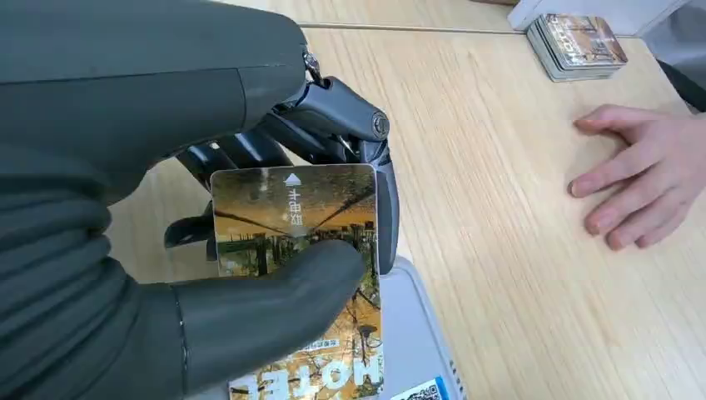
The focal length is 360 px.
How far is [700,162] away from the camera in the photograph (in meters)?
0.29

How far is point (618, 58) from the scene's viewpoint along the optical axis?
35.7 cm

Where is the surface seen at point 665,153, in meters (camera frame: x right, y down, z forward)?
(0.253, -0.039, 0.289)

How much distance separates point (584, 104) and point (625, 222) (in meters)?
0.13

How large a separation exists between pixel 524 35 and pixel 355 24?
19.0 cm

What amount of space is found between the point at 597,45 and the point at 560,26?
4.6 centimetres

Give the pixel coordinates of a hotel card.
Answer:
[294,218]

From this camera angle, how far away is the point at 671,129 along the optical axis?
295mm

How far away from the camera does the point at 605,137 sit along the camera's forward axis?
0.34m

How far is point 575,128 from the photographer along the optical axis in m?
0.33

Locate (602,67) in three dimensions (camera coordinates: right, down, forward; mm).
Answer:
(246, -131, 352)

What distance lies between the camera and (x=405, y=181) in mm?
243

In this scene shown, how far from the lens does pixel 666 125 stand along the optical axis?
29.7cm

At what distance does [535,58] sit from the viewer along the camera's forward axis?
1.149 feet
